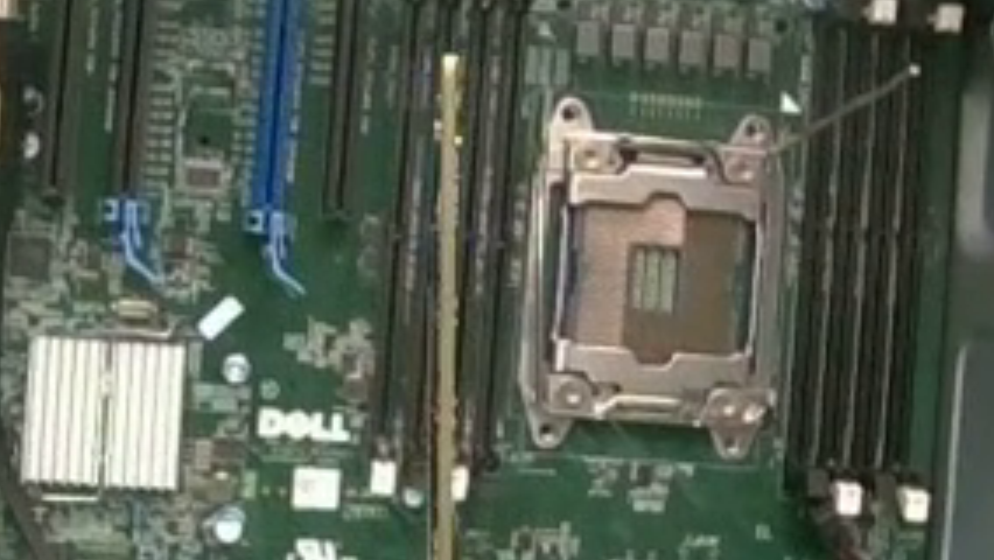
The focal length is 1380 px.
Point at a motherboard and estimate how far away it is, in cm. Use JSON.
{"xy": [274, 36], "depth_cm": 39.5}
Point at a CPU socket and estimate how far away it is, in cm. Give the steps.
Location: (656, 246)
Edges: (646, 420), (662, 137)
Span in pixels = √((662 − 646)² + (420 − 137)²) = 283 px
Actual span ≈ 8.4 cm
Depth = focal length × actual span ÷ span in pixels = 1380 × 8.4 ÷ 283 = 41.0 cm
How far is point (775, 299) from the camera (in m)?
0.413
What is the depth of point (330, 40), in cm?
40.6
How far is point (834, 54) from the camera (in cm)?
41.4
